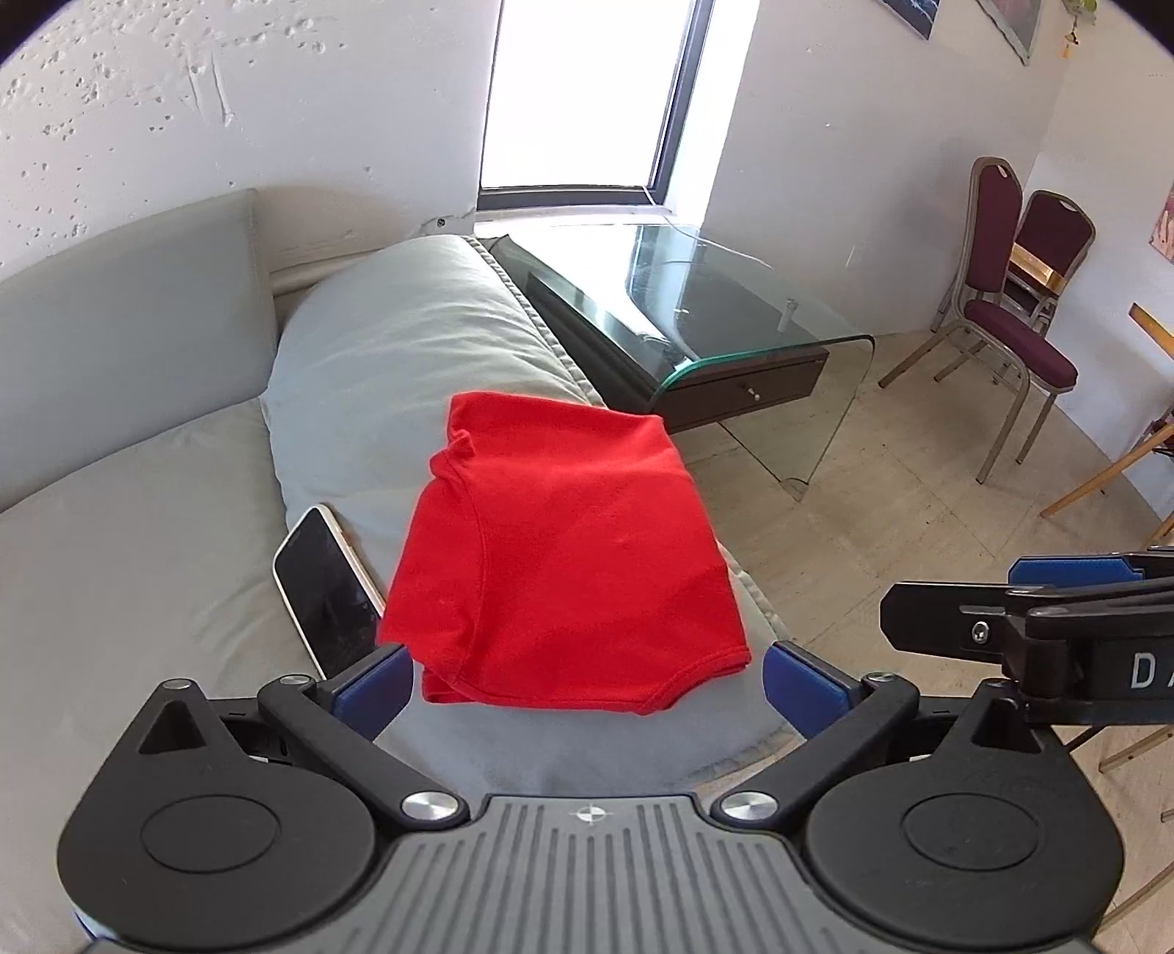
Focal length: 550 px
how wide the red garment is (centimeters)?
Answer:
~21.5cm
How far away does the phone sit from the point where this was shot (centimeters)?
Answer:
~38.3cm
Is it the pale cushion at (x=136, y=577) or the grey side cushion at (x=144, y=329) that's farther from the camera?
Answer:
the grey side cushion
